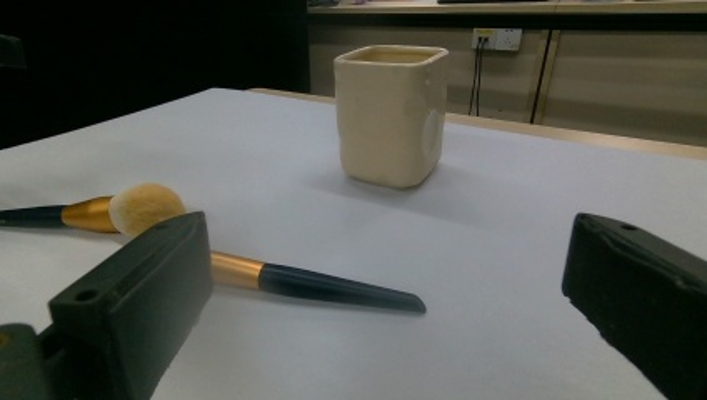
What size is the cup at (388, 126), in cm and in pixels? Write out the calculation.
True size ≈ 13.4 cm
Edges: (386, 185), (391, 45)
Apparent size = sqrt((391 - 386)^2 + (185 - 45)^2) = 140 px
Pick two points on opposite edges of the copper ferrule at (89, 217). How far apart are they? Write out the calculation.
True size ≈ 2.2 cm
Edges: (89, 200), (89, 229)
Apparent size = 229 - 200 = 29 px
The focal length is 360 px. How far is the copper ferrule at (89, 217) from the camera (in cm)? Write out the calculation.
Depth = focal length * true size / apparent size = 360 * 2.2 / 29 = 27.3 cm
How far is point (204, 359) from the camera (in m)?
0.185
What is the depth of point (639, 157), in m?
0.356
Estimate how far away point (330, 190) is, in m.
0.327
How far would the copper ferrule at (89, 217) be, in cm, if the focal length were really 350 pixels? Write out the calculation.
Depth = focal length * true size / apparent size = 350 * 2.2 / 29 = 26.6 cm
